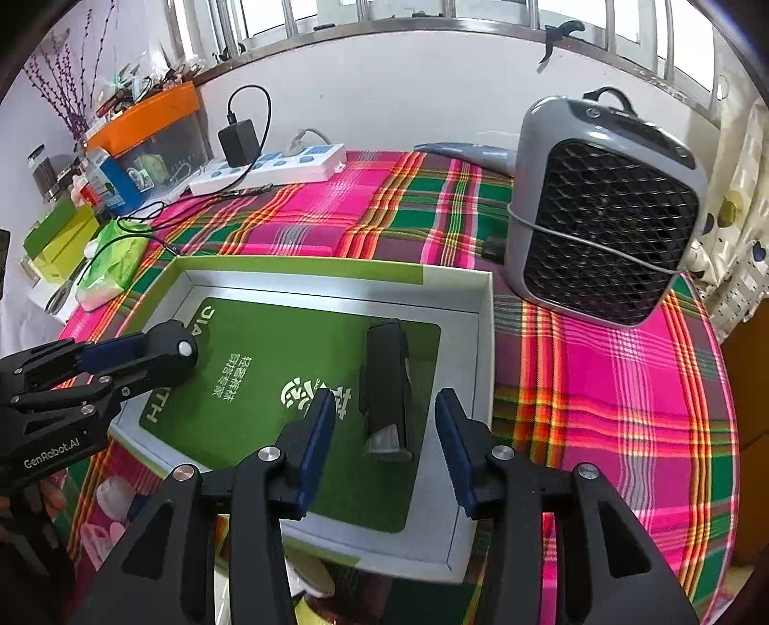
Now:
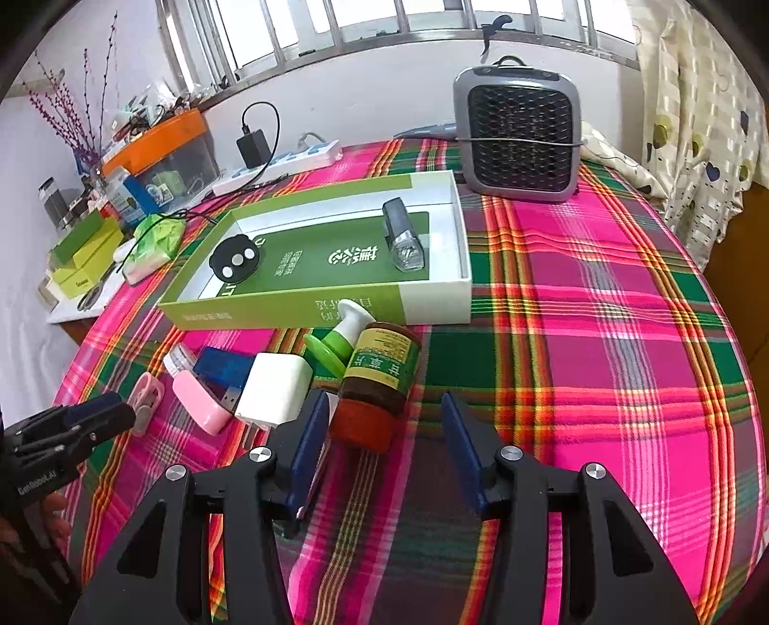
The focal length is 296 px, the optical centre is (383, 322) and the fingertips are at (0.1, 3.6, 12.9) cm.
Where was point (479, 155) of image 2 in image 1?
[541, 253]
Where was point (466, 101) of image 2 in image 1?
[546, 160]
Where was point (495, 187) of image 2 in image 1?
[548, 302]
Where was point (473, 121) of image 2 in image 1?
[547, 199]
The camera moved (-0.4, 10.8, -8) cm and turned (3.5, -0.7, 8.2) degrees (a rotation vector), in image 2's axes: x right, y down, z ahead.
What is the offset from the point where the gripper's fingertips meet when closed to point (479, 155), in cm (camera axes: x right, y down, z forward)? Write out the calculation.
Match in image 1: (541, 253)
Lens distortion: too large to triangulate
Depth by eye ≈ 22.2 cm
Right of the camera ≈ 8.6 cm
Down from the camera ≈ -14.9 cm
From the fingertips = (right, down, depth) − fingertips = (8.6, -14.9, 22.2) − (0.1, 3.6, 12.9) = (8.5, -18.5, 9.3) cm
Between the fingers? no
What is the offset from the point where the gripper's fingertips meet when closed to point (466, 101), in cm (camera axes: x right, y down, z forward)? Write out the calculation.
Match in image 1: (546, 160)
Lens distortion: too large to triangulate
Depth by eye ≈ 19.2 cm
Right of the camera ≈ 7.1 cm
Down from the camera ≈ -18.8 cm
From the fingertips = (right, down, depth) − fingertips = (7.1, -18.8, 19.2) − (0.1, 3.6, 12.9) = (7.0, -22.4, 6.3) cm
Between the fingers? no
